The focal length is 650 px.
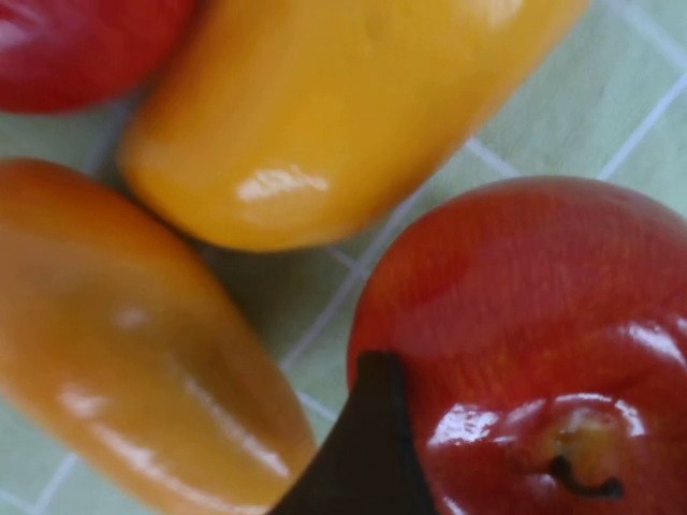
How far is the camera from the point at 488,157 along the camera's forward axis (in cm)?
18.1

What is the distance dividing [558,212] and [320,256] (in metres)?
0.099

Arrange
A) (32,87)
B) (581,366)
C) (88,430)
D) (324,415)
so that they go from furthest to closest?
(324,415) → (88,430) → (32,87) → (581,366)

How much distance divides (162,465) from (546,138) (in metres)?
0.132

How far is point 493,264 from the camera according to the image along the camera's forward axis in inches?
4.15

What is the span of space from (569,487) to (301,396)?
0.405 ft

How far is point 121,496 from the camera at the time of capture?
0.238 m

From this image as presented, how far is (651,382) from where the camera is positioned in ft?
0.325

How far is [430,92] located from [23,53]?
0.081 metres

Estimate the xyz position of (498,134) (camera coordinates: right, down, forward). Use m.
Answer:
(0.044, -0.036, 0.178)

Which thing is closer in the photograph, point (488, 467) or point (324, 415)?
point (488, 467)

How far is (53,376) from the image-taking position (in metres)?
0.154

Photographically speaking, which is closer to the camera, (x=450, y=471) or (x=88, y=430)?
(x=450, y=471)

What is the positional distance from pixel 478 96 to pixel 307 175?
0.128 ft

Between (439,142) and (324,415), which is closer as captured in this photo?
(439,142)

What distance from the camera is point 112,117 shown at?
0.183 metres

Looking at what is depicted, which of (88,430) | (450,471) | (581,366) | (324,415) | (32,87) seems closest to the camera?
(450,471)

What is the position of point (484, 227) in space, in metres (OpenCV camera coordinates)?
(0.025, -0.006, 0.109)

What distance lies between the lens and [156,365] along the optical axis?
0.156 meters

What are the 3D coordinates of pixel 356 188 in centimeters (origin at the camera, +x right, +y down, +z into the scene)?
(0.4, -1.7, 14.3)

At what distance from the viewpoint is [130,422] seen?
15.7cm

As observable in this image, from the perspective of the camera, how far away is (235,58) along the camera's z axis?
132 millimetres

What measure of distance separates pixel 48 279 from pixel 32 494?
130 millimetres
